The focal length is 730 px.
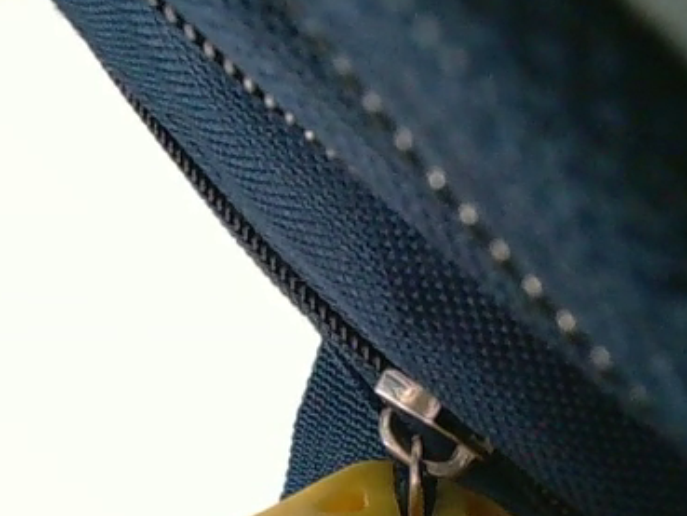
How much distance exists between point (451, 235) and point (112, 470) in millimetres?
115

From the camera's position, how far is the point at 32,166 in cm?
15.6

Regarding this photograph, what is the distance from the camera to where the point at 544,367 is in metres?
0.063

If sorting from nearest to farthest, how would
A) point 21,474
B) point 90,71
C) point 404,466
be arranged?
point 404,466
point 90,71
point 21,474

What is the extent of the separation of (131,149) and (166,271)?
0.023m

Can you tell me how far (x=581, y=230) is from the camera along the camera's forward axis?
5.4cm

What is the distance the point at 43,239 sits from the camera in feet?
0.516

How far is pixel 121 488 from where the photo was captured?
0.151 meters

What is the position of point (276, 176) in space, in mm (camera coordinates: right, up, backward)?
(-7, 9, -77)

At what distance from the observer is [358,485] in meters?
0.085

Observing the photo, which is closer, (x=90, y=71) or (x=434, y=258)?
(x=434, y=258)

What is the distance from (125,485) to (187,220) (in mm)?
60

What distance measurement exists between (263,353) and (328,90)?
2.45 inches

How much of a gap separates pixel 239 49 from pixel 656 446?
0.166 ft

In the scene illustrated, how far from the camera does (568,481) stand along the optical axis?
6.3 cm

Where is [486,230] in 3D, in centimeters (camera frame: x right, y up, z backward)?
(1.2, 0.2, -5.8)

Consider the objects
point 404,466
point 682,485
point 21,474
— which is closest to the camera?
point 682,485

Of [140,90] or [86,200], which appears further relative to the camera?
[86,200]

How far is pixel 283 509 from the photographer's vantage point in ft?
0.259

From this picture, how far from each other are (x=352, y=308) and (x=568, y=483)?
1.08 inches

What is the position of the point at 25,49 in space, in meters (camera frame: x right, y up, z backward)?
(-0.064, 0.042, -0.152)

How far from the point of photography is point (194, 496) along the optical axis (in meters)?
0.135
